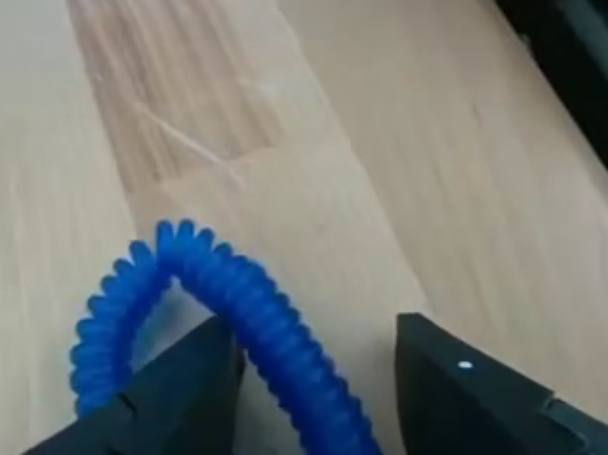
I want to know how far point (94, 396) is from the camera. approx. 83 millimetres
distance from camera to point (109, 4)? approx. 109 millimetres
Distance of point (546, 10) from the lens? approx. 113 millimetres
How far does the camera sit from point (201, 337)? approx. 83 millimetres
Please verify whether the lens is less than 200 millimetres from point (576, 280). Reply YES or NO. YES
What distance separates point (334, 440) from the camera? approx. 80 millimetres
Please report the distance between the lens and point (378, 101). approx. 104 millimetres
